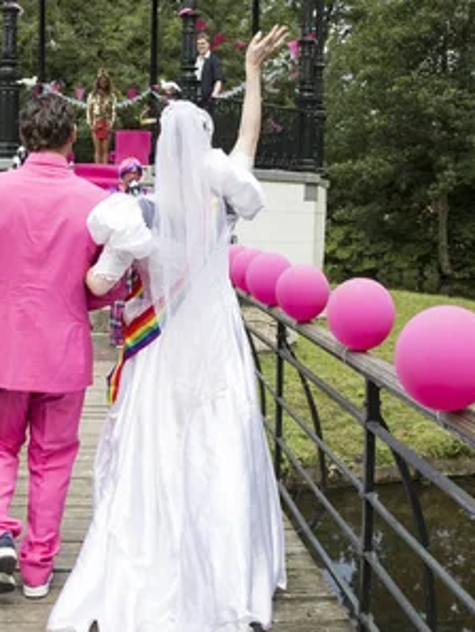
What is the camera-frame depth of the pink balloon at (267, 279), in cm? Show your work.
Opposite edges: (273, 252), (257, 300)
Physical span across the line of sight ≈ 21.5 cm
Apparent span = √((273 − 257)² + (300 − 252)²) = 51 px
Focal length ≈ 980 px
Depth = focal length × physical span / apparent span = 980 × 21.5 / 51 = 413.1 cm
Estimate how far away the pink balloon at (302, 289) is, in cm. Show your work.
Opposite edges: (302, 264), (302, 322)
Physical span across the line of sight ≈ 21.8 cm
Apparent span = 322 − 264 = 58 px
Depth = focal length × physical span / apparent span = 980 × 21.8 / 58 = 368.3 cm
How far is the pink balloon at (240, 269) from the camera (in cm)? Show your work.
Opposite edges: (247, 246), (234, 286)
Physical span across the line of sight ≈ 20.3 cm
Apparent span = √((247 − 234)² + (286 − 246)²) = 42 px
Depth = focal length × physical span / apparent span = 980 × 20.3 / 42 = 473.7 cm
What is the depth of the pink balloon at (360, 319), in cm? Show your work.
Opposite edges: (360, 278), (360, 352)
Physical span across the line of sight ≈ 22.5 cm
Apparent span = 352 − 278 = 74 px
Depth = focal length × physical span / apparent span = 980 × 22.5 / 74 = 298.0 cm
